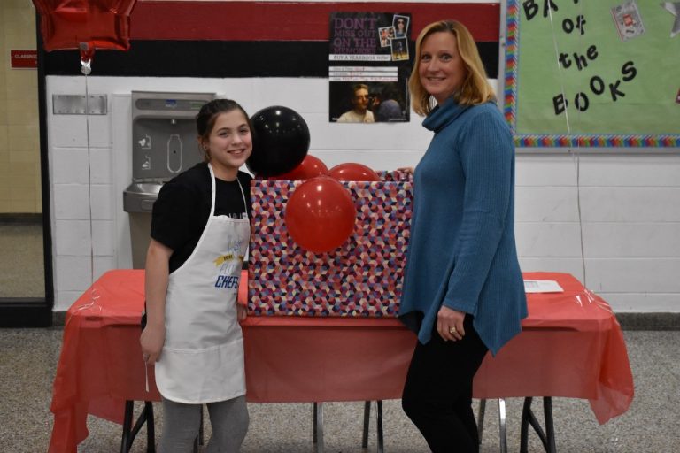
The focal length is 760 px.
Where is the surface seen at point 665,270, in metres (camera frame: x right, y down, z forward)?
(1.82, 0.25, 4.24)

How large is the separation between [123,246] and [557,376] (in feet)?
8.61

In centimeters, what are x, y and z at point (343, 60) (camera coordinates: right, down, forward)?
(2, -87, 396)

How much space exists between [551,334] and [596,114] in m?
2.21

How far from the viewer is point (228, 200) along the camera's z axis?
1972 mm

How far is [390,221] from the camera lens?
208 cm

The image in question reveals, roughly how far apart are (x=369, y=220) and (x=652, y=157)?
265cm

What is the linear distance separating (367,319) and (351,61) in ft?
6.97

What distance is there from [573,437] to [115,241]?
2.53 metres

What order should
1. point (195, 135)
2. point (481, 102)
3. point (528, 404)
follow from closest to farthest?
point (481, 102), point (528, 404), point (195, 135)

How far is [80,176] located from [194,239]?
2.38 m

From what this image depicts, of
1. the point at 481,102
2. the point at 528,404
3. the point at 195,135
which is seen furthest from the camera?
the point at 195,135

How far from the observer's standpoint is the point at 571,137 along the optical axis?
4059 millimetres

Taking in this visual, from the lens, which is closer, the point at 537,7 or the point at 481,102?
the point at 481,102

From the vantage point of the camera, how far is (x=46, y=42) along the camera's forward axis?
260 cm

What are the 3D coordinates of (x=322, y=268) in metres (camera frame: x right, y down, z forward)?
(-0.05, 0.12, 2.10)

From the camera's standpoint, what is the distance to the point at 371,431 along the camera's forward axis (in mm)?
2936

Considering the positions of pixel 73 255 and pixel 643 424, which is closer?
pixel 643 424

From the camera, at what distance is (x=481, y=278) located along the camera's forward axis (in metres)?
1.76

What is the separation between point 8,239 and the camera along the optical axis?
445cm

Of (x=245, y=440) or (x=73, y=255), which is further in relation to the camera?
(x=73, y=255)

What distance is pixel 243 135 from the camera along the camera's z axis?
1976 millimetres

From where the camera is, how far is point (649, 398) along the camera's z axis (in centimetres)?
326
